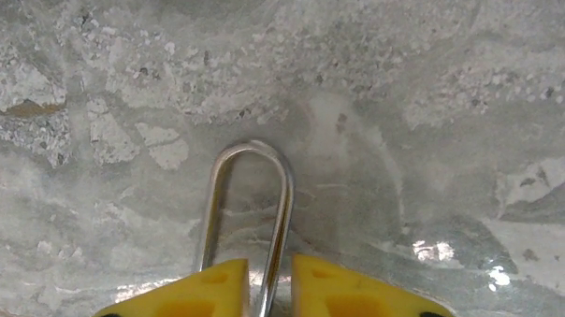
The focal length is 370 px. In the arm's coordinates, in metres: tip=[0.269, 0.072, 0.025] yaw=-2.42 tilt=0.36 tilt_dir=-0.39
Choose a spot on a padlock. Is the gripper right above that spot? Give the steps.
Padlock: pixel (252, 147)
Going straight down, the gripper lands at: (277, 255)
Gap right in the picture ~ -0.007 m
Gap up in the picture ~ 0.031 m
Picture right, in the arm's axes = (cos(yaw), sin(yaw)) = (cos(-2.42), sin(-2.42)) = (-0.751, -0.661)
Picture up, in the arm's axes = (-sin(yaw), cos(yaw)) = (0.661, -0.751)
Move = gap right * picture right + gap up * picture up = -0.007 * (-0.751, -0.661) + 0.031 * (0.661, -0.751) = (0.026, -0.019) m
Goal = tip + move = (0.269, 0.072) + (0.026, -0.019) = (0.295, 0.053) m
Distance to move = sqrt(0.026**2 + (-0.019)**2) = 0.032 m
Lined up (within 0.02 m)? 0.032 >= 0.02, so no
